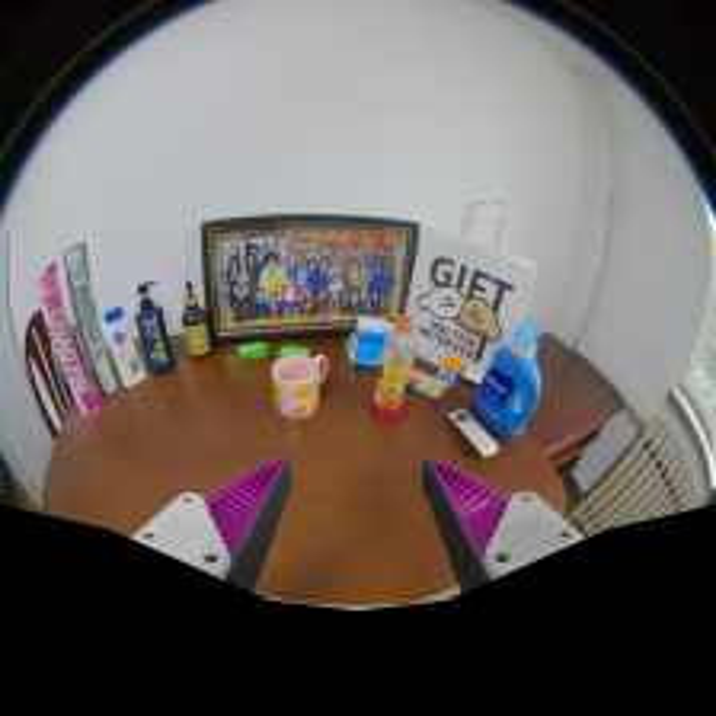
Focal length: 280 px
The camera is 410 mm above the tabletop.
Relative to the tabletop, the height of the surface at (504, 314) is 203 mm.
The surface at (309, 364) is 80 mm above the tabletop.
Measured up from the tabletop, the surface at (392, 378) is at 100 mm.
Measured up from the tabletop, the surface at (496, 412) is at 35 mm.
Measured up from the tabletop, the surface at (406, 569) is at 0 mm.
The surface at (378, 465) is 0 mm above the tabletop.
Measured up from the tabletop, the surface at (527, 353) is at 182 mm.
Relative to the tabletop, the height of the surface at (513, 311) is 218 mm.
